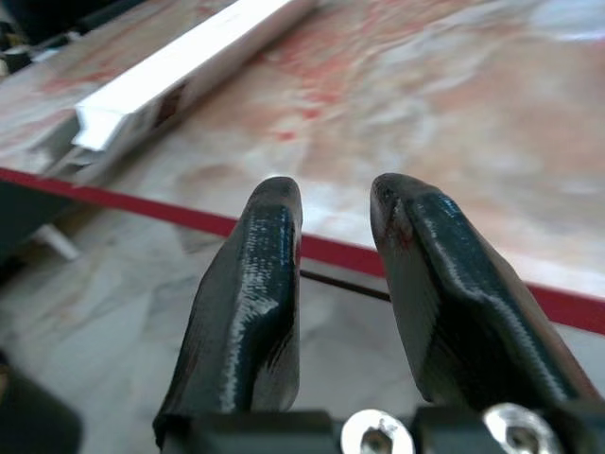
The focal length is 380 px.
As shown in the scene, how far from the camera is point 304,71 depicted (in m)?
0.266

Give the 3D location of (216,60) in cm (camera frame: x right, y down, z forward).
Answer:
(-5.7, -10.9, 25.8)

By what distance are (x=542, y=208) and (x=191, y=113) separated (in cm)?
22.1

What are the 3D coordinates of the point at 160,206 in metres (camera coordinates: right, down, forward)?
(-0.074, -0.008, 0.200)

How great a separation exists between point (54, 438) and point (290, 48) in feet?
3.250

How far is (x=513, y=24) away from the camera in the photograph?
0.231 meters

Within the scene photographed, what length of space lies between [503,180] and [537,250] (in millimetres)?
35

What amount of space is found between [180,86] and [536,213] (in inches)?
8.20

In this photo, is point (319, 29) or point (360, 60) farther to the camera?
point (319, 29)

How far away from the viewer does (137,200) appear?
0.209 meters

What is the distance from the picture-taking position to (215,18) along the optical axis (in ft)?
0.959

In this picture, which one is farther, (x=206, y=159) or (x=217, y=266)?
(x=206, y=159)

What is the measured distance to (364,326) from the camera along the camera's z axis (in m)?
0.935

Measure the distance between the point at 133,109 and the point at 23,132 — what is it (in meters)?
0.206

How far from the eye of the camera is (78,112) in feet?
0.752

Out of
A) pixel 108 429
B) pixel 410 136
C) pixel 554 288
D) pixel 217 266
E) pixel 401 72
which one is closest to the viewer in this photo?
pixel 217 266

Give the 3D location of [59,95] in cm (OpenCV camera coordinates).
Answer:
(-26.1, -13.6, 41.2)

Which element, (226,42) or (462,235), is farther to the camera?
(226,42)

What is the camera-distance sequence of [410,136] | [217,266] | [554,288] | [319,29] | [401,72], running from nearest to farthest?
[217,266]
[554,288]
[410,136]
[401,72]
[319,29]

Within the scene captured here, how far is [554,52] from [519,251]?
13.7cm

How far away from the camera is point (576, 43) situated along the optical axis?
7.75 inches

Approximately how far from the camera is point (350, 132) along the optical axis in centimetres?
19.6

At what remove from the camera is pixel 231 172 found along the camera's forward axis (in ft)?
0.657
